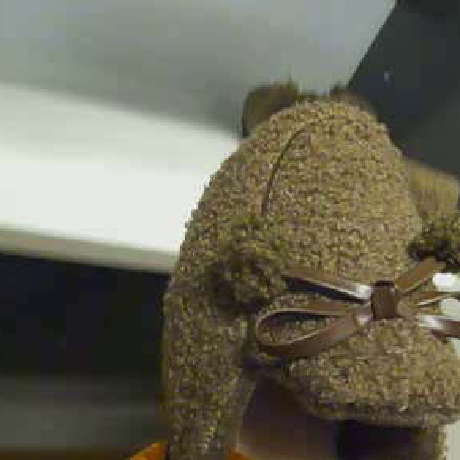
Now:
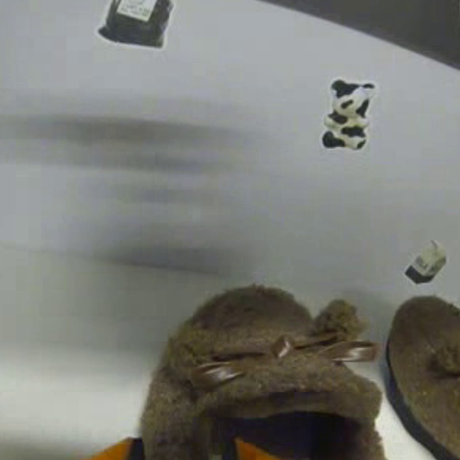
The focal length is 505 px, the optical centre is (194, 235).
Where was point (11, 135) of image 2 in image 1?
out of view
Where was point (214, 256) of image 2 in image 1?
[121, 60]
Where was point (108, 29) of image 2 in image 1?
out of view
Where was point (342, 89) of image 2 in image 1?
out of view
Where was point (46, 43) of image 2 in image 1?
out of view
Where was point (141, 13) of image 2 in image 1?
out of view
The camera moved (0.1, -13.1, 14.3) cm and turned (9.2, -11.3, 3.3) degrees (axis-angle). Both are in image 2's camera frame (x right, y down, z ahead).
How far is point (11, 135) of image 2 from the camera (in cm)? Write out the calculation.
Match in image 1: out of view, so can't triangulate
Depth ≈ 27.7 cm
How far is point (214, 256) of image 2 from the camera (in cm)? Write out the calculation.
Match in image 1: (121, 60)
Lens distortion: too large to triangulate
Depth ≈ 34.5 cm
